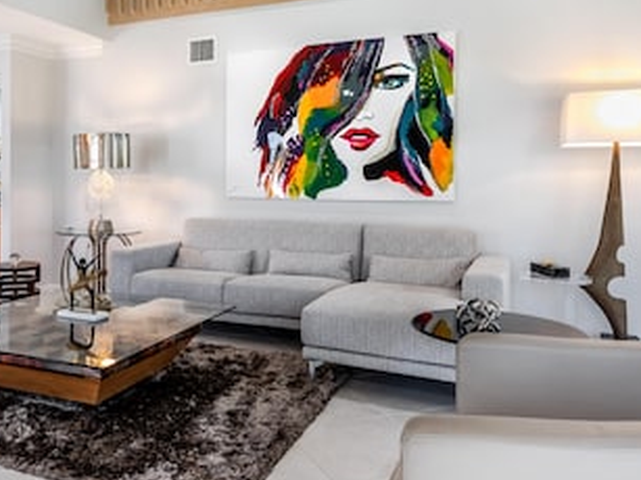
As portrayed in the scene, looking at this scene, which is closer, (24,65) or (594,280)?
(594,280)

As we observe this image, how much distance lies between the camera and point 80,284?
3.13 m

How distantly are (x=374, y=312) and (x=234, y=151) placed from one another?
218cm

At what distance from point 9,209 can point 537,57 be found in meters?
4.39

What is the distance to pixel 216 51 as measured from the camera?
4.82m

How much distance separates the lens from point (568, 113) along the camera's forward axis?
370 centimetres

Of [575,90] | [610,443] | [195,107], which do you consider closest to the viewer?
[610,443]

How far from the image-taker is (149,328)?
290 cm

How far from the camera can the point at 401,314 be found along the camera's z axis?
316cm

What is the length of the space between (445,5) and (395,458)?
10.2ft

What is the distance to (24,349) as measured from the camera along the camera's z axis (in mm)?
2505

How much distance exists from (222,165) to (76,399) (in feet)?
8.90

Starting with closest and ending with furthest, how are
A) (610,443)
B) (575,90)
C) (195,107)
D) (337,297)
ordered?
(610,443)
(337,297)
(575,90)
(195,107)

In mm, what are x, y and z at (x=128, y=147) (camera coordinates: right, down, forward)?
(-1621, -780, 4817)

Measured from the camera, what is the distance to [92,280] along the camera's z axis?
3.18 m

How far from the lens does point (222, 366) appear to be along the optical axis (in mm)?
3446

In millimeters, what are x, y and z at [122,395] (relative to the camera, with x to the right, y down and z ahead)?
(-961, 738, 2859)

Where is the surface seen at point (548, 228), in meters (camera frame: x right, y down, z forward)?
(1.46, -0.10, 4.21)

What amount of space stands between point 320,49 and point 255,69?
553 mm

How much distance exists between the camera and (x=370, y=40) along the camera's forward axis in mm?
4401

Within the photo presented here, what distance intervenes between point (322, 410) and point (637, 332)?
87.9 inches

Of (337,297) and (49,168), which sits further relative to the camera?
(49,168)

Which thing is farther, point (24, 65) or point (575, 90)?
point (24, 65)
